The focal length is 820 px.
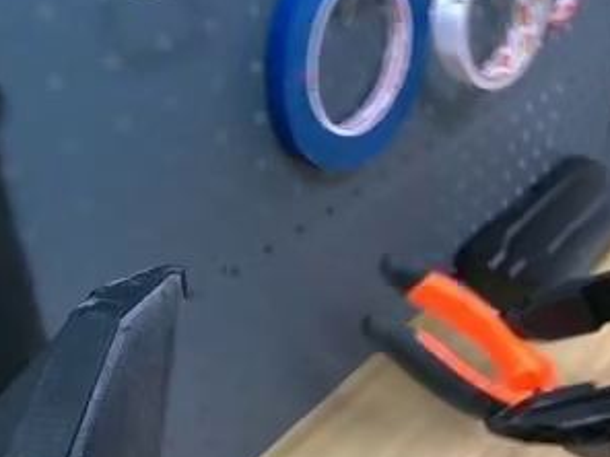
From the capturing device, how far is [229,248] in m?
0.38

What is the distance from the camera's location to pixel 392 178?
47.4 cm

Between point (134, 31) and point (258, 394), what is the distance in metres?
0.21

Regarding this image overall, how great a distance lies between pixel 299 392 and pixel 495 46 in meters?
0.25

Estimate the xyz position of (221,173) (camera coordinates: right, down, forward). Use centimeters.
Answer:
(-3.6, -2.4, 36.4)

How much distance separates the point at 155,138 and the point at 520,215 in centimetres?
36.1

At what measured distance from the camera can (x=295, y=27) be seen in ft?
1.16

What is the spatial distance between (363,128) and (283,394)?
156 millimetres

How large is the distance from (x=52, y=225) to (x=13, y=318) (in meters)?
0.13

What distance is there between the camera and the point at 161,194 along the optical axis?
340 millimetres

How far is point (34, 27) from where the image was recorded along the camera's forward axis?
0.27 meters

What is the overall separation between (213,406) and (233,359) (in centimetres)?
2.6

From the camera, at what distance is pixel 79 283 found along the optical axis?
1.054ft

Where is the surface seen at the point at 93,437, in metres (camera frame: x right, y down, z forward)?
(-0.023, 0.023, 0.091)

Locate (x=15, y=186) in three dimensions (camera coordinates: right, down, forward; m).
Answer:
(-0.099, -0.014, 0.286)

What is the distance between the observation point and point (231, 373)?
41.4 centimetres

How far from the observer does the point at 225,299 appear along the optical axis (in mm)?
393

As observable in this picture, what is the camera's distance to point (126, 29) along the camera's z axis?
0.992 ft
